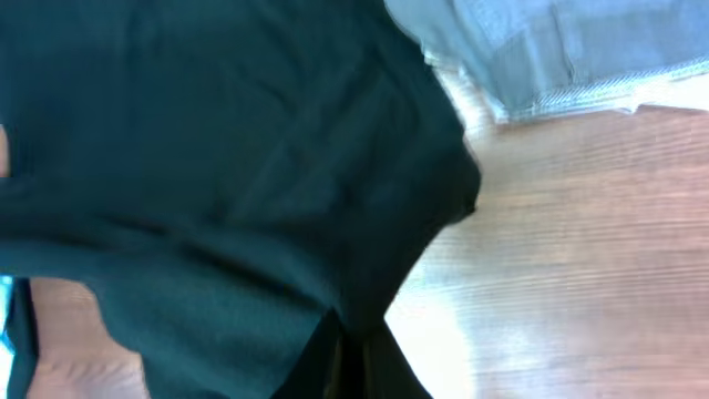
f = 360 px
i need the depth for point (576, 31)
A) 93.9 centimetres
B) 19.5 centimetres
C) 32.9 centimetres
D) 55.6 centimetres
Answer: B) 19.5 centimetres
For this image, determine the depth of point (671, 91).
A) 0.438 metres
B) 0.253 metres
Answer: B) 0.253 metres
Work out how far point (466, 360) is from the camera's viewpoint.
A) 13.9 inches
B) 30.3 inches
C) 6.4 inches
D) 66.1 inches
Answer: A) 13.9 inches
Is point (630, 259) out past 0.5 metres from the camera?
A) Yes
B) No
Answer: B) No
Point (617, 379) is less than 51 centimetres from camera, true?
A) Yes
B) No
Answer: A) Yes
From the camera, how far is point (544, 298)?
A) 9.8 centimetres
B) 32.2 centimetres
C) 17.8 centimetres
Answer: B) 32.2 centimetres
